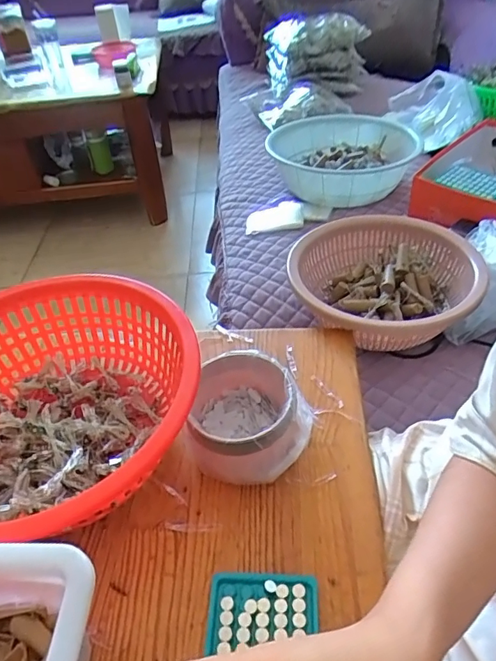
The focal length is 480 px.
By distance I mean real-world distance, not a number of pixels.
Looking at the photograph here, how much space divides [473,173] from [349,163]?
239 millimetres

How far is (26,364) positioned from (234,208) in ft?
1.987

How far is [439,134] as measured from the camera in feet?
3.424

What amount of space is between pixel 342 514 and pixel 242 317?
43.1 centimetres

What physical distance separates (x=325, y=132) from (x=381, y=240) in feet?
1.394

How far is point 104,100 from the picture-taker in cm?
144.2

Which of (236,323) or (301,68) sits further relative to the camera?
(301,68)

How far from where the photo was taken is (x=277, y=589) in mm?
430

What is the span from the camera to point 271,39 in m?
1.319

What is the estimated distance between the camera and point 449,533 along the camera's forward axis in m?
0.298

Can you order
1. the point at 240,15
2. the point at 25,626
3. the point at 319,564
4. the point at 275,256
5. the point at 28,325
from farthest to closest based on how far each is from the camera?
the point at 240,15, the point at 275,256, the point at 28,325, the point at 319,564, the point at 25,626

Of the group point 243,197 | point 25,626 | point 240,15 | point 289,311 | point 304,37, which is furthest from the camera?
point 240,15

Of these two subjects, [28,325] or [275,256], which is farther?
[275,256]

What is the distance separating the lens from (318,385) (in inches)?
23.31

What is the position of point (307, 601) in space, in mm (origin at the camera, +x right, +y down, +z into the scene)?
(52, 237, 423)

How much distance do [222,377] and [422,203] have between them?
22.37 inches

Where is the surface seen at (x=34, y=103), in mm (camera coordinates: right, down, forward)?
(-649, -692, 1468)

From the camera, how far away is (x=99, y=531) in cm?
49.1

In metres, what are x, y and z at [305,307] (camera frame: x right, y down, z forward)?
(0.098, -0.039, 0.820)

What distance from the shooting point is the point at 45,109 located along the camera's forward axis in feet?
4.758

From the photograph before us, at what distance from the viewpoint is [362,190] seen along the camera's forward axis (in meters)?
0.928

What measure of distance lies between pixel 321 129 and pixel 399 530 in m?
0.910

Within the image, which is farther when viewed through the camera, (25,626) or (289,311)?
(289,311)
